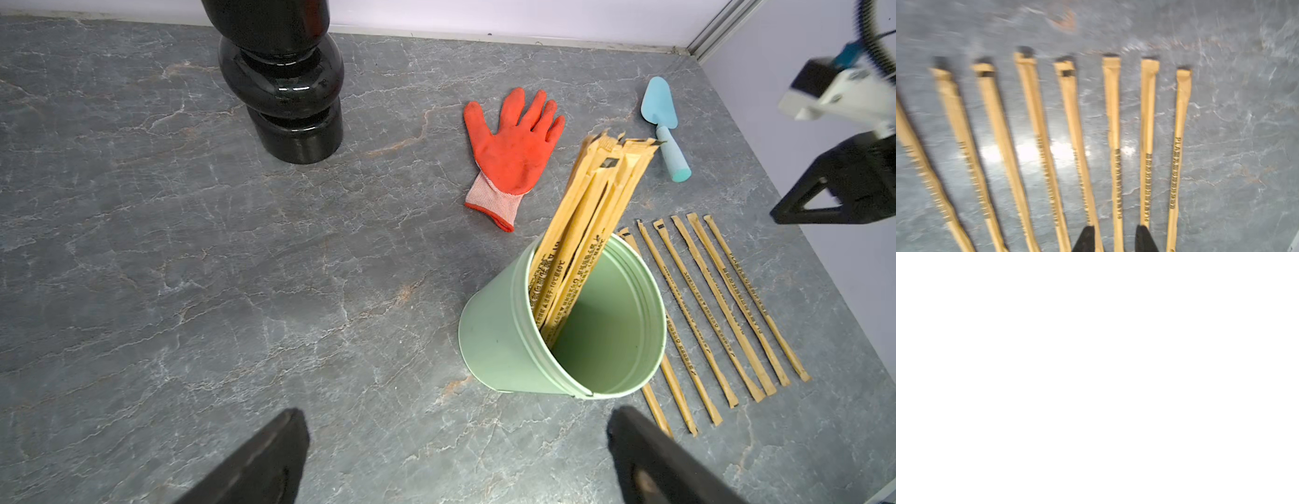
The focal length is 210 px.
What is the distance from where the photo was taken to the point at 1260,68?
0.569 ft

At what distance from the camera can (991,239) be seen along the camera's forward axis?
0.834 feet

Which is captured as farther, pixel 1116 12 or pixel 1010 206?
pixel 1010 206

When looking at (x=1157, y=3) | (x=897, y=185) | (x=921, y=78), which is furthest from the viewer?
(x=897, y=185)

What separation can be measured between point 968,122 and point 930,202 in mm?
104

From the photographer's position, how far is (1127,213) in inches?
9.59

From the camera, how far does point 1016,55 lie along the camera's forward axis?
16.9 centimetres

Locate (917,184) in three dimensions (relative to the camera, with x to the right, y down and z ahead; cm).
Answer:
(-17.8, 5.4, 22.0)

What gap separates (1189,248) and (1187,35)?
0.255 m

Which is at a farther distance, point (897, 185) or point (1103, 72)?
point (897, 185)

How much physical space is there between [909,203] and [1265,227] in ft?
1.379

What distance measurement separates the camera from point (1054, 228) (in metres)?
0.250

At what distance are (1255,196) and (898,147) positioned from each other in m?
0.379

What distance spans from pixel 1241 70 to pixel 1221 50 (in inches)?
1.07

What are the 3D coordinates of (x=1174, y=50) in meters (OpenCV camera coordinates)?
(0.065, -0.060, 0.167)

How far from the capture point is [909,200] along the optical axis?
0.228 meters

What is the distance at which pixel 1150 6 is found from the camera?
0.505 ft

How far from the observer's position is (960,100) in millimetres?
184

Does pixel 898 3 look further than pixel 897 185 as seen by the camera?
No

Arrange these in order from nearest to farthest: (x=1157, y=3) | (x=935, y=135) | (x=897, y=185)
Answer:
(x=1157, y=3) → (x=935, y=135) → (x=897, y=185)

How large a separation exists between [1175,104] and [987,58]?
164 mm

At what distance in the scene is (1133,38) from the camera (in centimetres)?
16.4

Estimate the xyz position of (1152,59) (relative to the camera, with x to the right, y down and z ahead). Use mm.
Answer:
(47, -53, 170)
